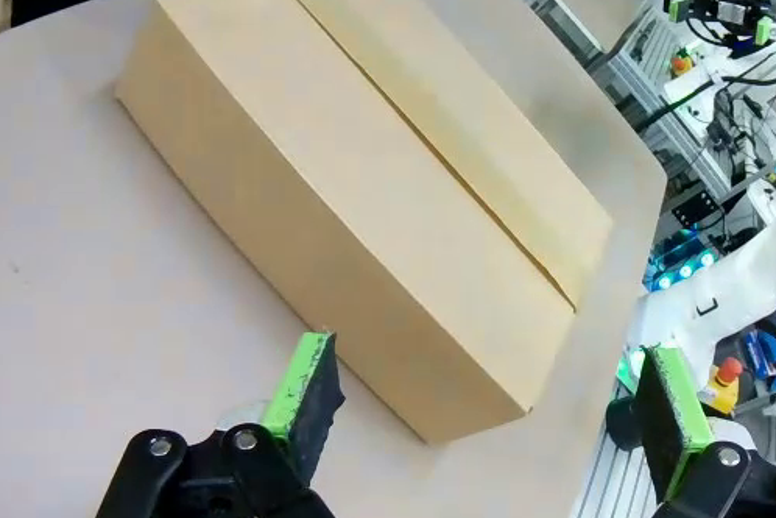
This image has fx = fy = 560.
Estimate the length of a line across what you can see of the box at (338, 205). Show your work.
True size ≈ 15.6 cm
Edge pixels: (265, 277), (426, 121)
Size in the image = √((426 − 265)² + (277 − 121)²) = 224 px
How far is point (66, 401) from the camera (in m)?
0.231
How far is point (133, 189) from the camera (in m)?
0.325
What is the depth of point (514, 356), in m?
0.331
